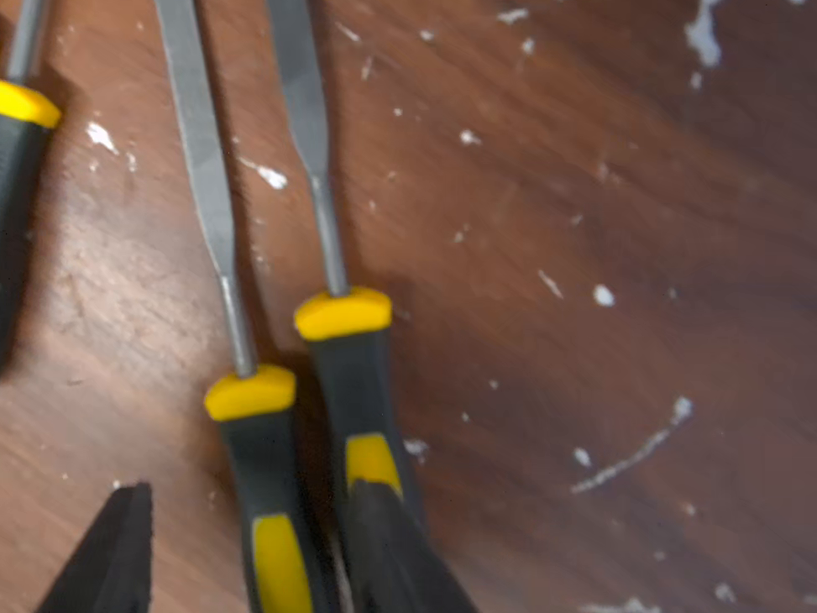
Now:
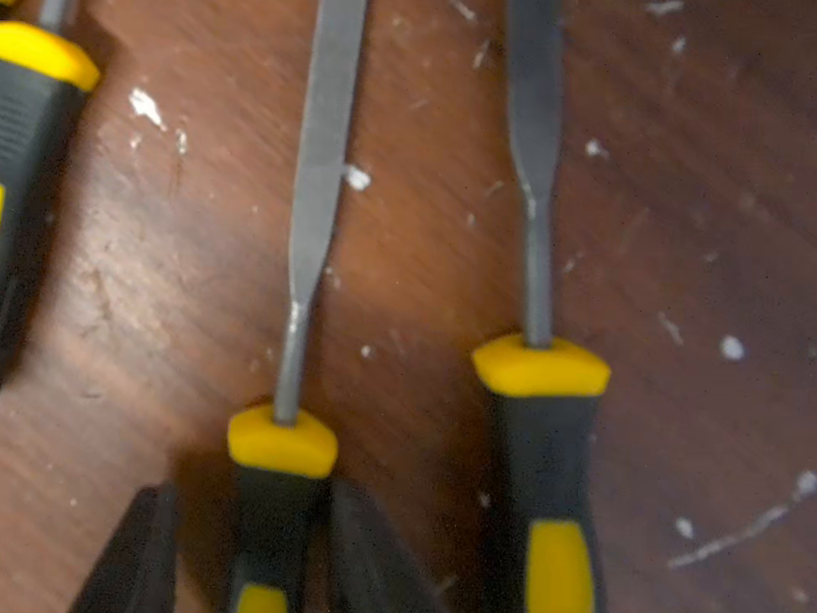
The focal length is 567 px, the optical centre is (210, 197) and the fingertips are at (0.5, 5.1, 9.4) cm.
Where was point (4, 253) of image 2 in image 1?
out of view
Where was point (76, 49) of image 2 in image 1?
[38, 95]
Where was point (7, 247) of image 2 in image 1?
out of view
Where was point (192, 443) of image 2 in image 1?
[162, 416]
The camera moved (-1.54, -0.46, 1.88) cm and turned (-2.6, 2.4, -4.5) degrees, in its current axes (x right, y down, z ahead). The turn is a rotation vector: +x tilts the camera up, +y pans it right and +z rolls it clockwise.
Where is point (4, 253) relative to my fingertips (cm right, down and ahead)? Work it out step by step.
Match in image 1: out of view, so can't triangulate
Depth ≈ 8.8 cm
Right of the camera = (x - centre x) · depth / focal length = (4 - 210) · 8.8 / 567 = -3.2 cm
Down from the camera = (y - centre y) · depth / focal length = (253 - 197) · 8.8 / 567 = 0.9 cm
From the fingertips = (right, down, depth) - fingertips = (-3.2, 0.9, 8.8) - (0.5, 5.1, 9.4) = (-3.7, -4.2, -0.6) cm
Between the fingers? no
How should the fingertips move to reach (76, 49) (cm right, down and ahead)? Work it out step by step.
Match in image 1: (38, 95)
Lens distortion: small
Without the rotation = (38, 95) rotated by (2.6, -2.4, 4.5) degrees = (20, 52)
Parallax in x = 20 - 76 = -56 px
Pixels from centre = 20 - 210 = -190 px
Depth = (focal length · move right - pixels from centre · move ahead) / parallax = (567 · (-1.54) - (-190) · 1.88) / (-56) = (-873.18 - (-357.2)) / (-56) = -515.98 / (-56) = 9.2 cm
Right of the camera = (x - centre x) · depth / focal length = (76 - 210) · 9.2 / 567 = -2.2 cm
Down from the camera = (y - centre y) · depth / focal length = (49 - 197) · 9.2 / 567 = -2.4 cm
From the fingertips = (right, down, depth) - fingertips = (-2.2, -2.4, 9.2) - (0.5, 5.1, 9.4) = (-2.7, -7.5, -0.2) cm
Between the fingers? no
